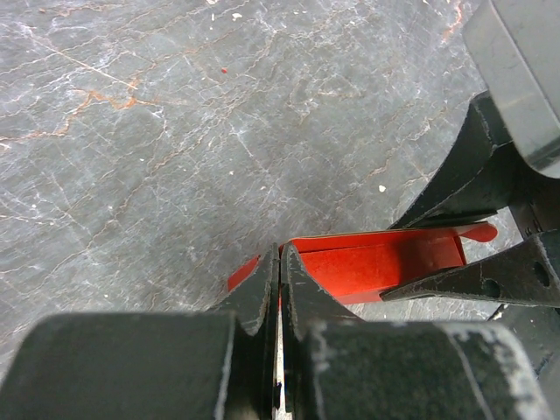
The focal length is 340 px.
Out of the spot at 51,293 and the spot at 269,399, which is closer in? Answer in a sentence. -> In the comparison between the spot at 51,293 and the spot at 269,399, the closer to the camera is the spot at 269,399.
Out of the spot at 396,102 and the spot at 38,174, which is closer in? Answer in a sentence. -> In the comparison between the spot at 396,102 and the spot at 38,174, the closer to the camera is the spot at 38,174.
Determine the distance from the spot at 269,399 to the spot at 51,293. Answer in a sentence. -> Going straight from the spot at 269,399 to the spot at 51,293 covers 18.0cm.
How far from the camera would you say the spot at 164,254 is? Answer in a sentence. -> The camera depth at the spot at 164,254 is 22.2cm.
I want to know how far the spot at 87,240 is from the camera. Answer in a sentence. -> Judging by eye, the spot at 87,240 is 20.8cm from the camera.
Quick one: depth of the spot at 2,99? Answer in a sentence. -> From the lens, the spot at 2,99 is about 21.5cm away.
